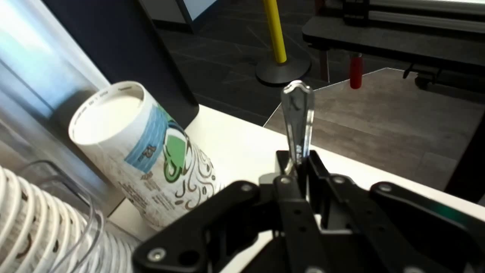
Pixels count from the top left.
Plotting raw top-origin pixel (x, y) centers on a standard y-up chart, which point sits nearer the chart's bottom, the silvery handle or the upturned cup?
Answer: The silvery handle.
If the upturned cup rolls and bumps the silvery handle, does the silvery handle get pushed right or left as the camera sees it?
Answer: Right.
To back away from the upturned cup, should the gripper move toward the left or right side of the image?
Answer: Right.
